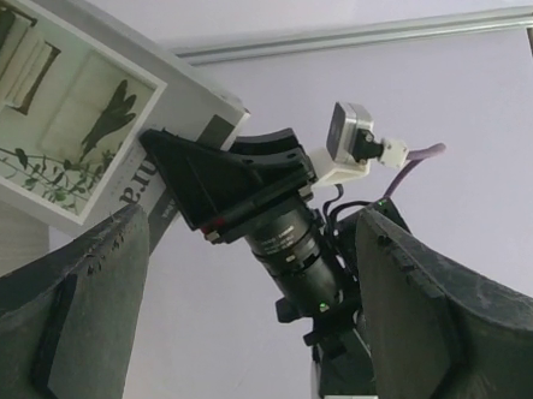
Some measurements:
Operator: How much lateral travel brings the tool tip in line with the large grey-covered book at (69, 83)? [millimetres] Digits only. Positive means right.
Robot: -131
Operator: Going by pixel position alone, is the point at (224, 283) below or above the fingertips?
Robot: below
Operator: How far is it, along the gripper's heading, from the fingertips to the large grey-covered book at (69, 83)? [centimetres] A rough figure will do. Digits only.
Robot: 19
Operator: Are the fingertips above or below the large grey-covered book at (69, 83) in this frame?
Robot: below
